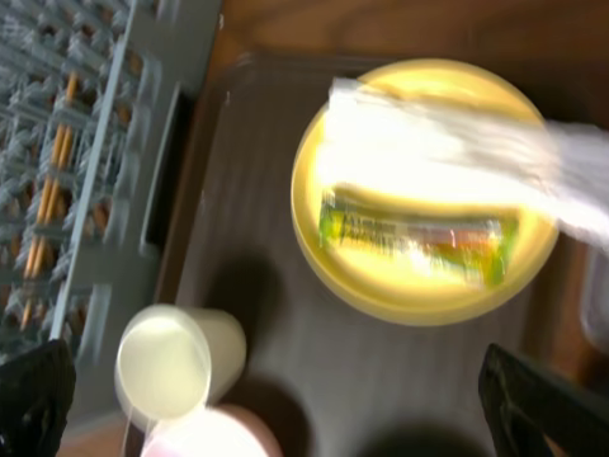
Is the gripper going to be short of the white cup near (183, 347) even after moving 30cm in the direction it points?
No.
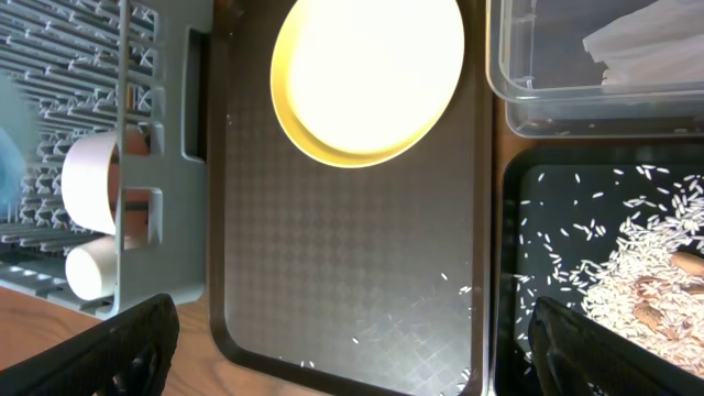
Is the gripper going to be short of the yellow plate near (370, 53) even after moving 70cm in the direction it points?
No.
